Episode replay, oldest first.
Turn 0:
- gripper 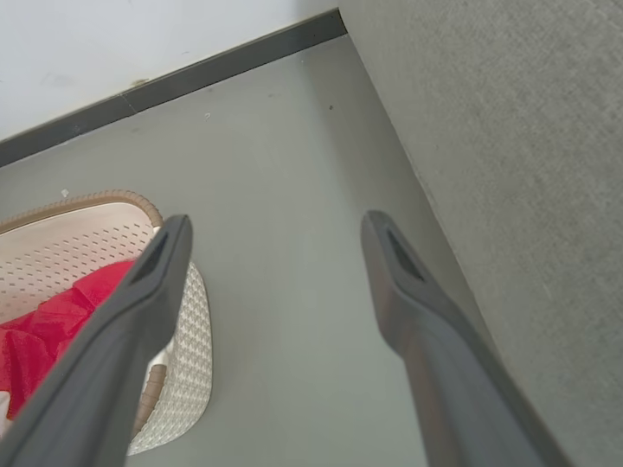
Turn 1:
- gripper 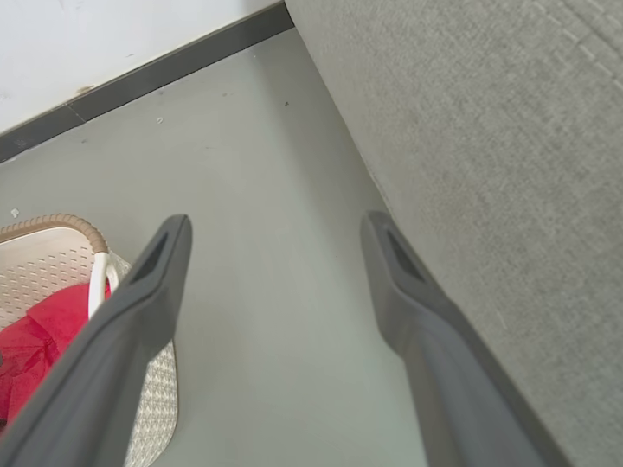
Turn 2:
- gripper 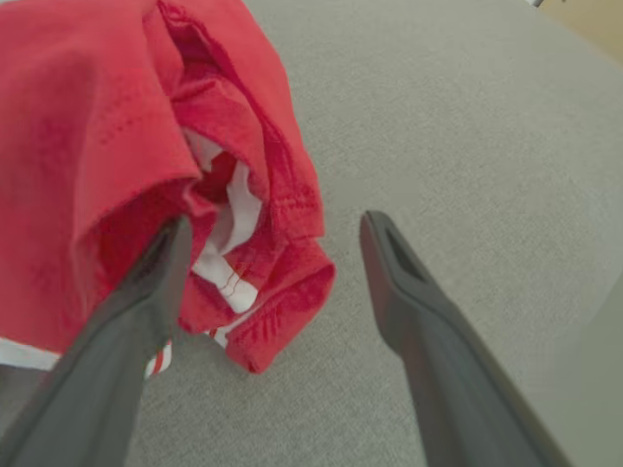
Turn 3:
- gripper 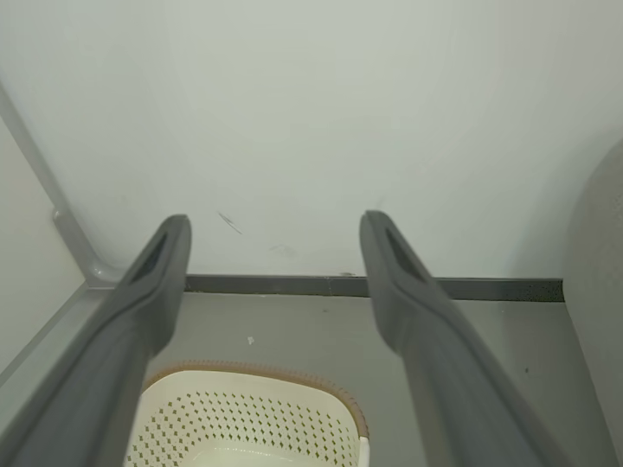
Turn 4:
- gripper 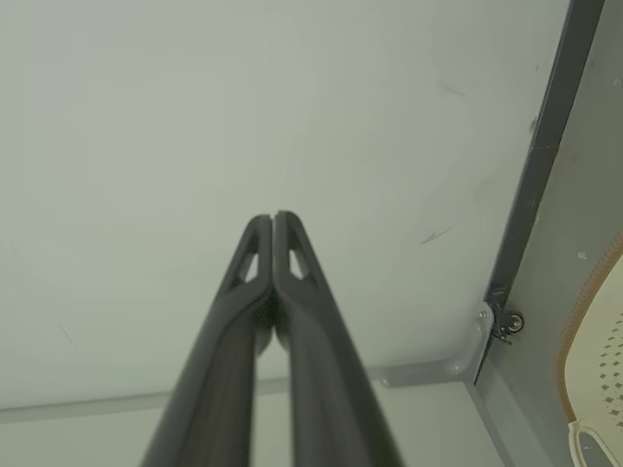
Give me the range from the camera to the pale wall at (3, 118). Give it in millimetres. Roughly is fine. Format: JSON {"estimate_mm": 458}
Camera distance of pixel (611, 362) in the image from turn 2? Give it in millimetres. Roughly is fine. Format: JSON {"estimate_mm": 797}
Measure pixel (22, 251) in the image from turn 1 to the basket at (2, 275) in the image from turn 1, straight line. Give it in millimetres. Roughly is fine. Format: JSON {"estimate_mm": 51}
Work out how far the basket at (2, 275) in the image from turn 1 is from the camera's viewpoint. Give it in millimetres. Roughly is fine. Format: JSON {"estimate_mm": 382}
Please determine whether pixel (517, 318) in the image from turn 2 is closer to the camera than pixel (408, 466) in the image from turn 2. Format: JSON {"estimate": false}
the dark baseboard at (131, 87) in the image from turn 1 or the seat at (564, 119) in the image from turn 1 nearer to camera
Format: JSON {"estimate": "seat"}
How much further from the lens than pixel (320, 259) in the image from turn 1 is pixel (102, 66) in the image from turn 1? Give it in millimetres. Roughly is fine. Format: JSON {"estimate_mm": 75}
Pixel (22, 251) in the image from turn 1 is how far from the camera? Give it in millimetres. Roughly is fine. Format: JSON {"estimate_mm": 358}
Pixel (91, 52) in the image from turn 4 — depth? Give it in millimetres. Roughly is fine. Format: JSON {"estimate_mm": 436}
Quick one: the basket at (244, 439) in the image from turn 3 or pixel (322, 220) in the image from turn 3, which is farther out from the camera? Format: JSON {"estimate": "pixel (322, 220) in the image from turn 3"}
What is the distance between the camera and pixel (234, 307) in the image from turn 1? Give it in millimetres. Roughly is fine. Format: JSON {"estimate_mm": 434}
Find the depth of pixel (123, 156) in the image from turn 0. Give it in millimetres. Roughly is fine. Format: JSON {"estimate_mm": 591}
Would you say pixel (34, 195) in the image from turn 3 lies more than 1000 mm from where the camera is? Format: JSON {"estimate": false}
